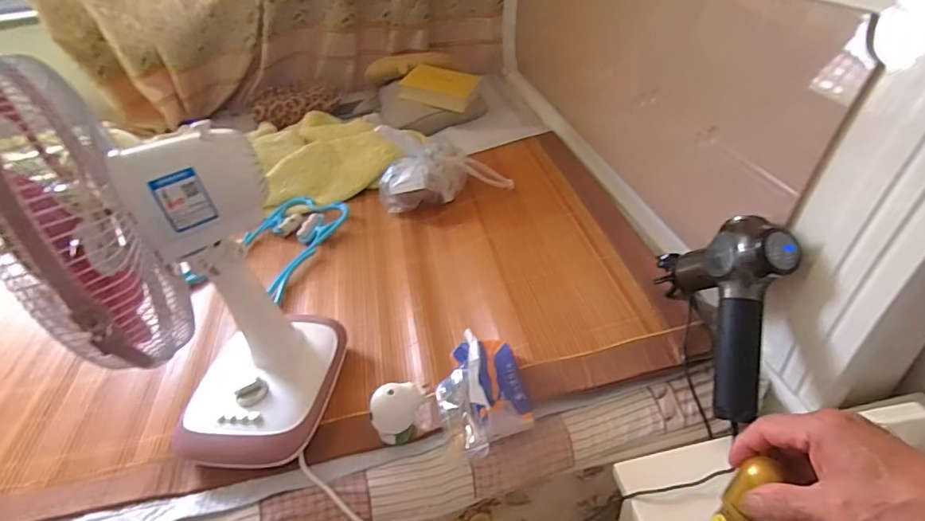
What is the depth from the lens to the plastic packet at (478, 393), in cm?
65.6
